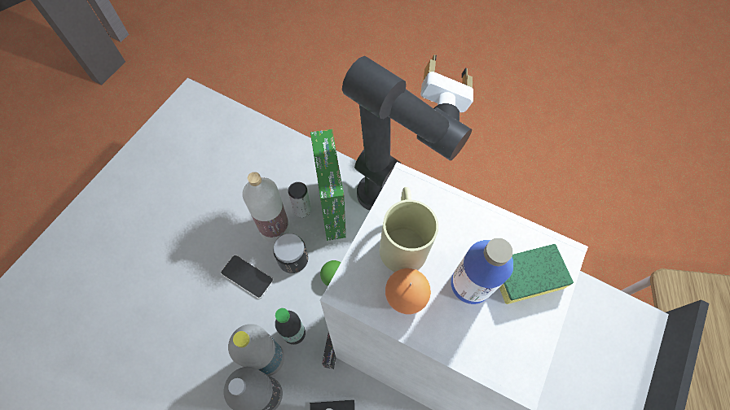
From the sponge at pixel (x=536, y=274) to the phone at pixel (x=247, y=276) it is 0.87 m.
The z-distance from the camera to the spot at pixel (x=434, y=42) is 2.51 m.
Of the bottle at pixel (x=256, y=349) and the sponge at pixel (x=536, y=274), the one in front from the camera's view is the sponge.
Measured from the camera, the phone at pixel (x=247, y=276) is 1.28 m away.
